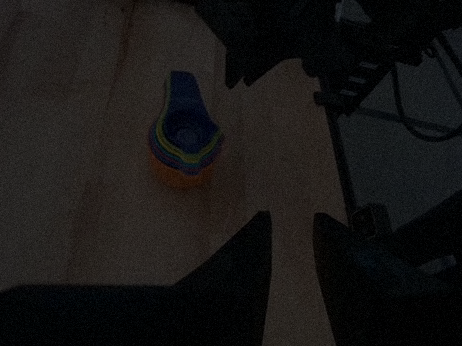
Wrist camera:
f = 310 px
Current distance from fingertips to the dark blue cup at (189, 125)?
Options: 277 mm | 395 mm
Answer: 277 mm
